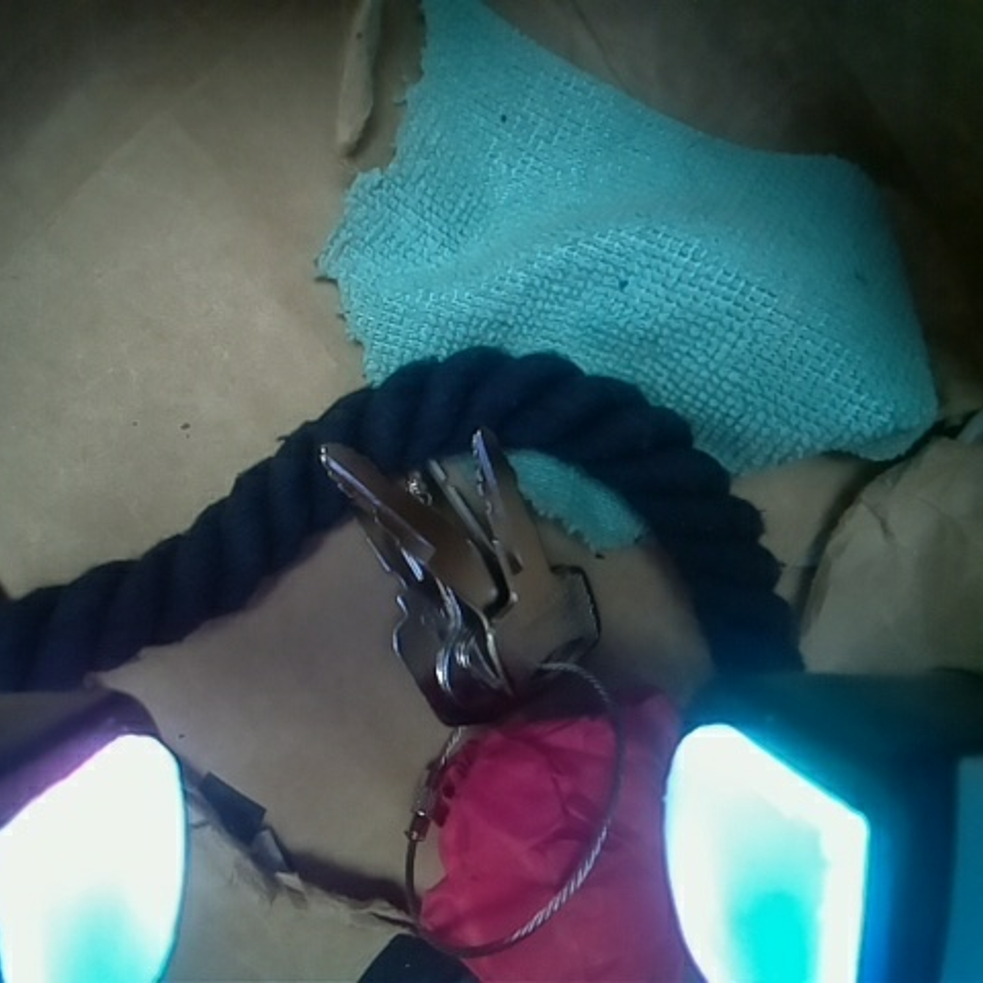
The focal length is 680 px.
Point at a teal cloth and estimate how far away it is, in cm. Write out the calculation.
Pixel: (644, 265)
Edges: (377, 170), (936, 393)
Size in pixels = sqrt((936 - 377)^2 + (393 - 170)^2) = 602 px
True size ≈ 10.2 cm
Distance = focal length * true size / size in pixels = 680 * 10.2 / 602 = 11.5 cm
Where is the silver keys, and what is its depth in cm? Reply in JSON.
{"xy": [451, 566], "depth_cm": 12.0}
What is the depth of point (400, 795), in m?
0.13
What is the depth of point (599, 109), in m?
0.12
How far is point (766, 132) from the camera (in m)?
0.12
